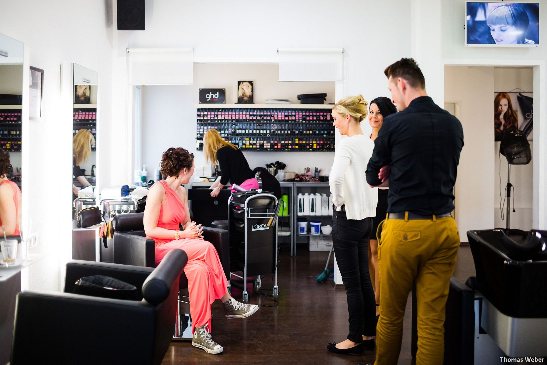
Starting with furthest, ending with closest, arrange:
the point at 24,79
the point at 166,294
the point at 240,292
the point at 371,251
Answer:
the point at 240,292 > the point at 371,251 > the point at 24,79 > the point at 166,294

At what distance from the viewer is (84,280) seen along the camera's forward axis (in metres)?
1.99

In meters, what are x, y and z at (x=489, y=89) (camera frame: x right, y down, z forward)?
(3.23, -1.39, 6.52)

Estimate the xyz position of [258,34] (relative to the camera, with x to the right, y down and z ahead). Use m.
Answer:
(-0.16, -1.54, 4.53)

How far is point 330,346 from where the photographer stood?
2.95 metres

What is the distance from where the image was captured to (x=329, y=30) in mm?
4523

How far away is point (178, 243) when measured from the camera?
317 centimetres

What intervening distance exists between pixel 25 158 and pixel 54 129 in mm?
690

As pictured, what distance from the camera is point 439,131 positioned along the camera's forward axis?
192cm

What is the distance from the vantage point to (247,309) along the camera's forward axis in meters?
3.55

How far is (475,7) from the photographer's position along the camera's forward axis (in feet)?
14.3

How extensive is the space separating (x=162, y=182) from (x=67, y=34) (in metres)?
1.57

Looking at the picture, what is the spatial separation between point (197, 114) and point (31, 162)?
4.09m

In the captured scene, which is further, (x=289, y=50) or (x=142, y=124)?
(x=142, y=124)

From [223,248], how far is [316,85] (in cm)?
439

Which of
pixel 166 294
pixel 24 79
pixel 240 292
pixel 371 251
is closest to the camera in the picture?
pixel 166 294

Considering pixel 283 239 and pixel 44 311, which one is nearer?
pixel 44 311

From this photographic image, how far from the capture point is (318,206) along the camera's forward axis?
21.3 ft

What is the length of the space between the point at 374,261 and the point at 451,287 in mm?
1228

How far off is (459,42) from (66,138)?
3.82 metres

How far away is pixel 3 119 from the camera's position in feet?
8.31

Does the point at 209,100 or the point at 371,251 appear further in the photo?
the point at 209,100

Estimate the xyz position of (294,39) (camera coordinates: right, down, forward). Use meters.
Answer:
(0.22, -1.48, 4.53)
